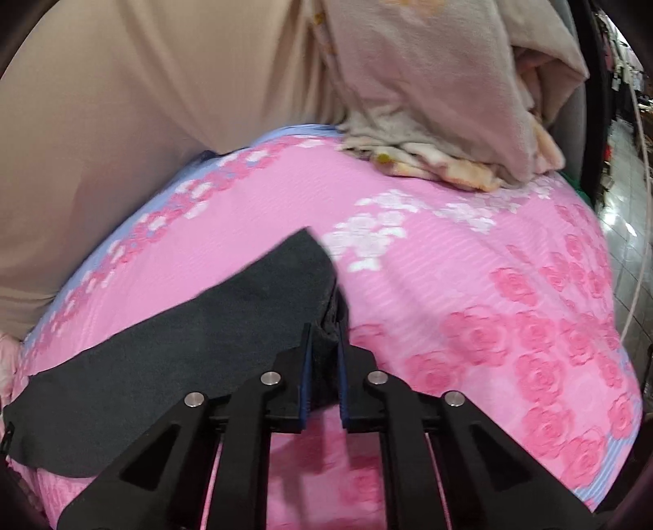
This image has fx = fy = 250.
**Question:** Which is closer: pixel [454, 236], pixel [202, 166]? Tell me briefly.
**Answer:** Pixel [454, 236].

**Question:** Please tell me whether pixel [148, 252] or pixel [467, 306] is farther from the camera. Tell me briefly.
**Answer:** My answer is pixel [148, 252].

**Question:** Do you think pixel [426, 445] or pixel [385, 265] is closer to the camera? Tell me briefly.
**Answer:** Pixel [426, 445].

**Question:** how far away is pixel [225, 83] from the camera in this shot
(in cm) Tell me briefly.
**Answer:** 30.2 centimetres, roughly.

